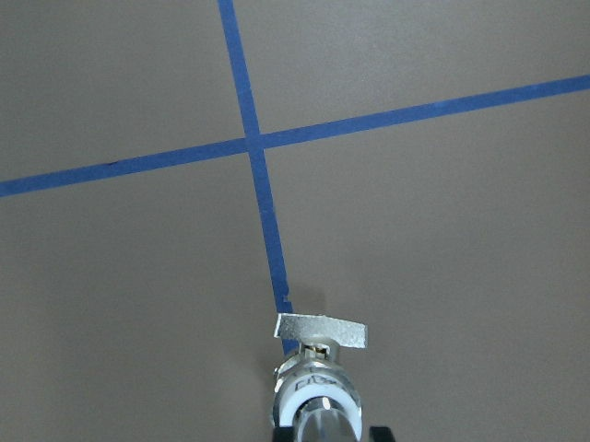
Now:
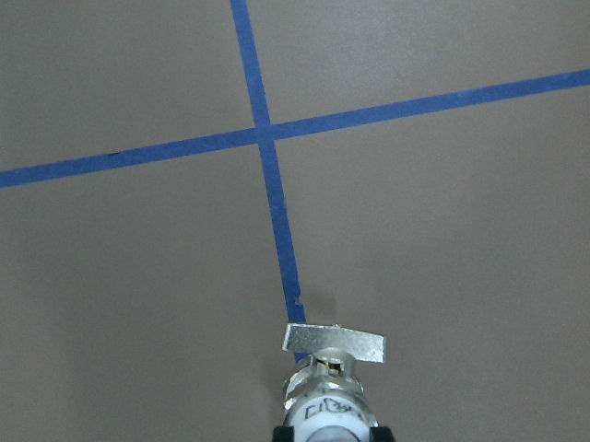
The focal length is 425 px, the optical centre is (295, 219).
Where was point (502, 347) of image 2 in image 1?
[477, 340]
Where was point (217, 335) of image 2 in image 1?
[211, 332]
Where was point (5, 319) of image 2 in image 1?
[11, 319]
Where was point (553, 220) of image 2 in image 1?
[523, 221]
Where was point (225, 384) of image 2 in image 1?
[219, 377]
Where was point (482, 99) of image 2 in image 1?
[457, 110]
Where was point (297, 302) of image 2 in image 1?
[285, 299]
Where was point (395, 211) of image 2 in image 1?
[376, 214]
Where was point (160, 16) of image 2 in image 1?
[155, 32]
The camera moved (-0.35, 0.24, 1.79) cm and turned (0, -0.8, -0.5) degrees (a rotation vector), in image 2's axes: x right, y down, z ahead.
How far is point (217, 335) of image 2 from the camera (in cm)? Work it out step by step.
Match in image 1: (211, 332)
Lens distortion: small
Corrected for the turn = (211, 332) rotated by (0, 0.8, 0.5) degrees = (216, 331)
Parallax in y = 331 − 335 = -4 px, too small to triangulate
Depth by eye ≈ 24.6 cm
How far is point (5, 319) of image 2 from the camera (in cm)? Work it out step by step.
Match in image 1: (11, 319)
Lens distortion: small
Corrected for the turn = (11, 319) rotated by (0, 0.8, 0.5) degrees = (19, 316)
Parallax in x = 19 − 5 = 14 px
Pixels from centre = 19 − 295 = -276 px
Depth = (focal length × move right − pixels from centre × move ahead) ÷ parallax = (425 × (-0.35) − (-276) × 1.79) ÷ 14 = (-148.75 − (-494.04)) ÷ 14 = 345.29 ÷ 14 = 24.7 cm
